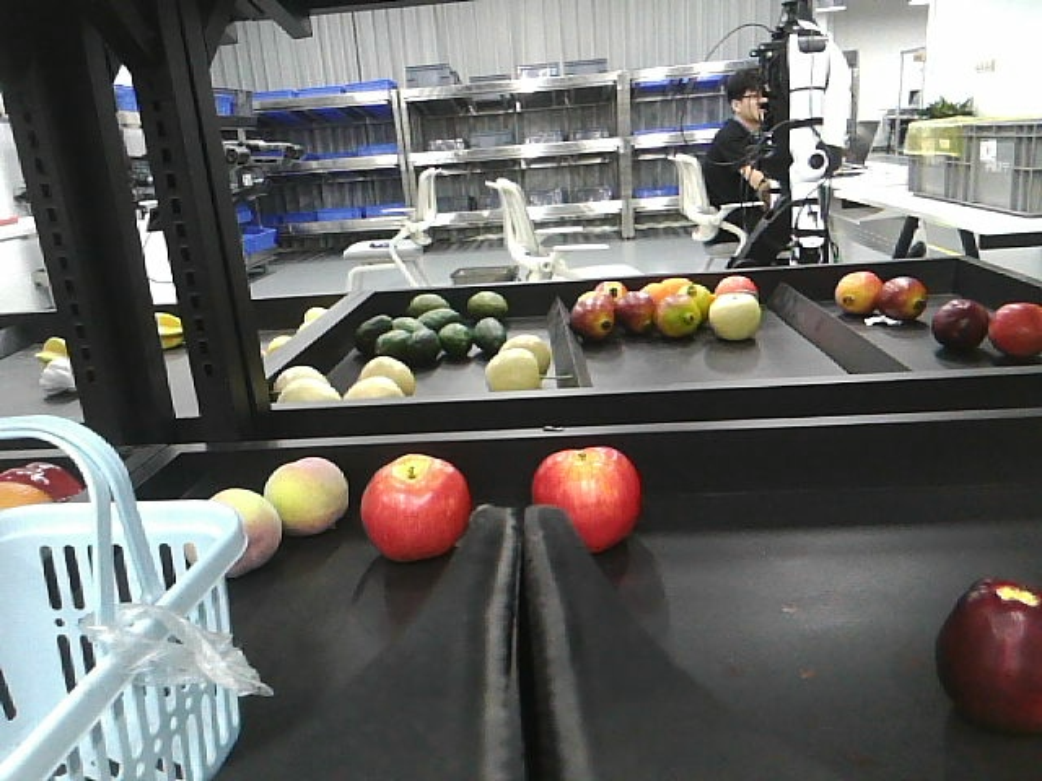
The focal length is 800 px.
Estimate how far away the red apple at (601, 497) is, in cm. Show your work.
Actual size: about 9.5 cm
Endpoints: (551, 455), (634, 524)
Size in the image = sqrt((634 - 551)^2 + (524 - 455)^2) = 108 px
Distance from the camera = focal length * actual size / size in the image = 800 * 9.5 / 108 = 70.4 cm
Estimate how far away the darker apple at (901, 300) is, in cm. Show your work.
Actual size: about 7.2 cm
Endpoints: (901, 277), (901, 319)
Size in the image = 319 - 277 = 42 px
Distance from the camera = focal length * actual size / size in the image = 800 * 7.2 / 42 = 137.1 cm
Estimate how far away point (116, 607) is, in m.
0.383
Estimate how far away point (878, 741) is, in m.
0.483
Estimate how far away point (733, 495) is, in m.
0.810
